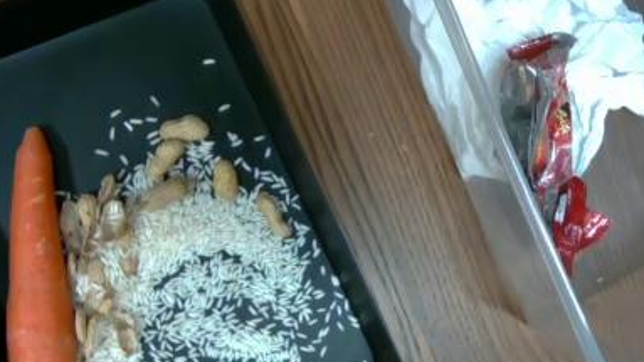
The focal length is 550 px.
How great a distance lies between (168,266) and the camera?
312 mm

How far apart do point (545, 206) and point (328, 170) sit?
4.95 inches

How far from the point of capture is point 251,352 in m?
0.32

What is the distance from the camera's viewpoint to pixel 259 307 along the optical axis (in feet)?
1.04

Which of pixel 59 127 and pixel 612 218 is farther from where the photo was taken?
pixel 612 218

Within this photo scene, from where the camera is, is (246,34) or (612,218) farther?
(612,218)

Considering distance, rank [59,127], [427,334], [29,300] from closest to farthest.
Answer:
[29,300], [59,127], [427,334]

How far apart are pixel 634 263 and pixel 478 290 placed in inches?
4.65

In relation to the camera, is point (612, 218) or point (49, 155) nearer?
point (49, 155)

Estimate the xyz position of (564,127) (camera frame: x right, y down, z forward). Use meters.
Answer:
(0.133, -0.030, 0.290)

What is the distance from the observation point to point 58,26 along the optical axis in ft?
0.99

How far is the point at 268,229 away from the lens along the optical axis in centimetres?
32.0

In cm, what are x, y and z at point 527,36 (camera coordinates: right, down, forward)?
(12.1, -8.5, 31.4)

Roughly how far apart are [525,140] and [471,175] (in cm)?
4.6

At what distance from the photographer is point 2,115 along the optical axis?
12.02 inches

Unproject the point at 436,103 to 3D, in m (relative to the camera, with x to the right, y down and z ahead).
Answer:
(0.070, -0.047, 0.331)

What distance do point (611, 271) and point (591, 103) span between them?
121 millimetres

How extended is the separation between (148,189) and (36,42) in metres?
0.09

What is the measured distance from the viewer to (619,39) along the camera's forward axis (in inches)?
12.52

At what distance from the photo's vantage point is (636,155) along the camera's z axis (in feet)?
1.16

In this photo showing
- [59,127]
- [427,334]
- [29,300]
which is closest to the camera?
[29,300]

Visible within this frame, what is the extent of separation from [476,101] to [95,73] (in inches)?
7.97

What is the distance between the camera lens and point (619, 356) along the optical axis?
0.35 m
